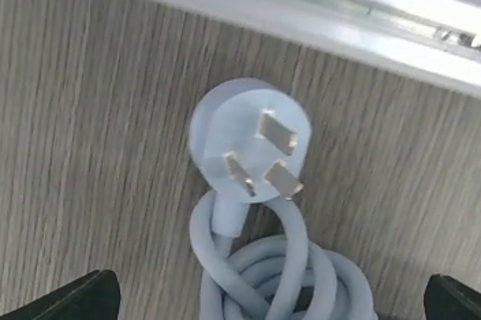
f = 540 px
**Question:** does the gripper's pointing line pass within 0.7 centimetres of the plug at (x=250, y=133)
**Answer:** no

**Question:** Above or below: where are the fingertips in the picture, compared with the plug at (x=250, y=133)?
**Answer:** below

